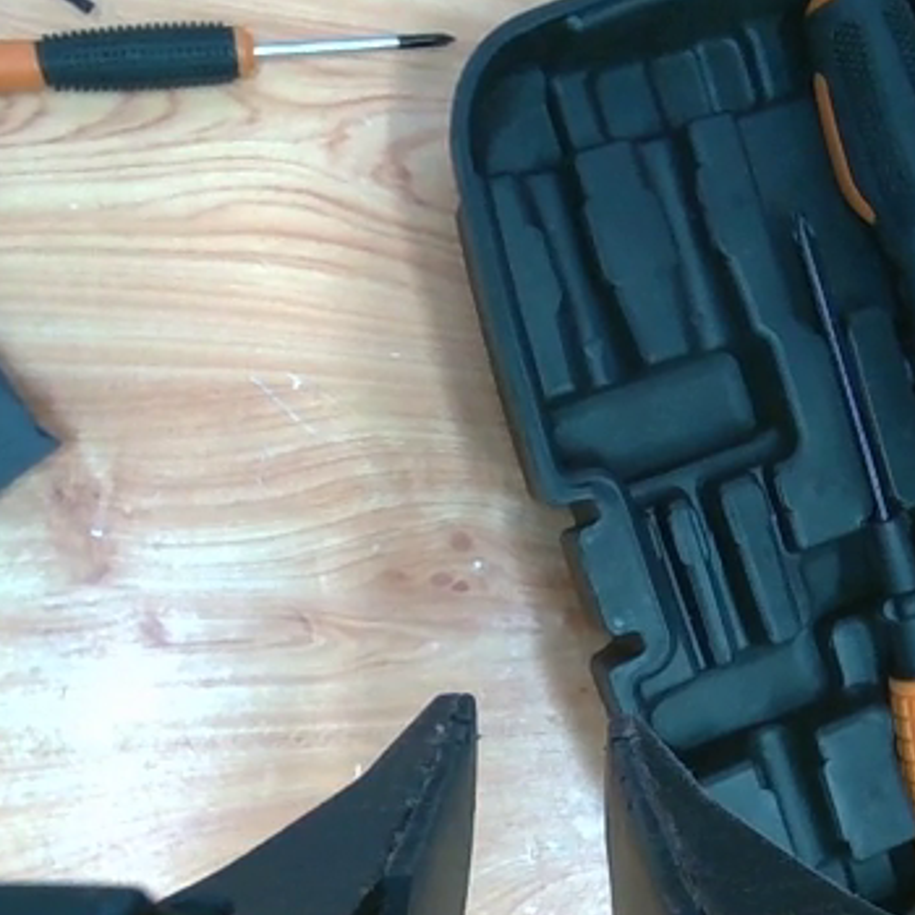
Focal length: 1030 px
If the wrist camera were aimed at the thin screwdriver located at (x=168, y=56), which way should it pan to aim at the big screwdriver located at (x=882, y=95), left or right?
Right
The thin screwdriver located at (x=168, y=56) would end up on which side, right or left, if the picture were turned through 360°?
Left
